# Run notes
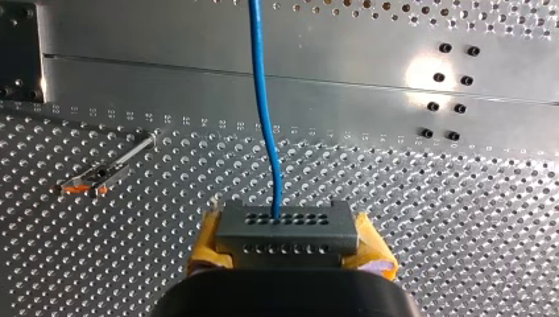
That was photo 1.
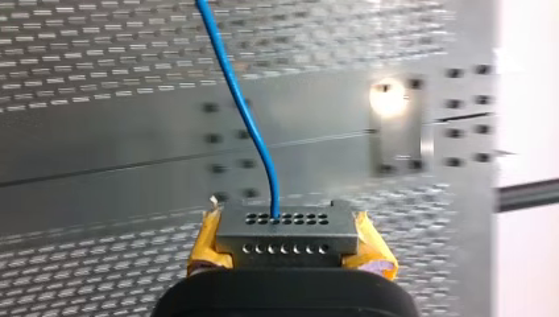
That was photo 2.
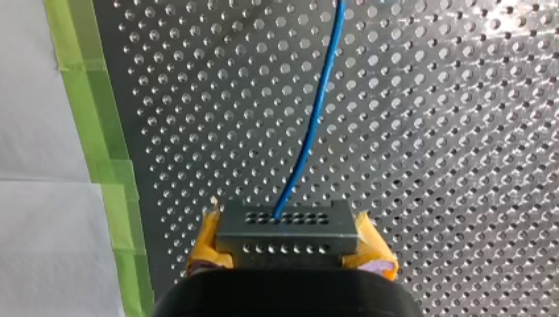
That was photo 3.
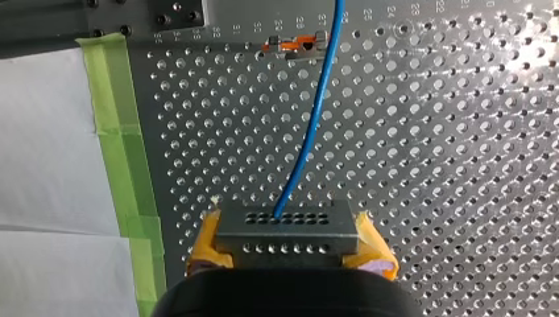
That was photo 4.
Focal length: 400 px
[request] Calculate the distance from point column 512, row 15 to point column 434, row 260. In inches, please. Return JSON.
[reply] {"estimate_in": 9}
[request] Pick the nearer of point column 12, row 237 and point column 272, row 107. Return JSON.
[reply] {"estimate": "point column 272, row 107"}
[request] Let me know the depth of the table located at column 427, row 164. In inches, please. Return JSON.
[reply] {"estimate_in": 15}
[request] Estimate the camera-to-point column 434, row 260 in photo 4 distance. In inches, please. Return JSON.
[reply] {"estimate_in": 16}
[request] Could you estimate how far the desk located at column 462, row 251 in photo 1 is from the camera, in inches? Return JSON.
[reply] {"estimate_in": 19}
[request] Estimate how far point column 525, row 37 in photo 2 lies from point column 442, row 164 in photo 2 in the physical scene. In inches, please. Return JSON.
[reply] {"estimate_in": 6}
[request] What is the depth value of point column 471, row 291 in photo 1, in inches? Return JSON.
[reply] {"estimate_in": 20}
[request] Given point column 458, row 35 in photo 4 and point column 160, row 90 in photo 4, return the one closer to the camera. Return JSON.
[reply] {"estimate": "point column 458, row 35 in photo 4"}
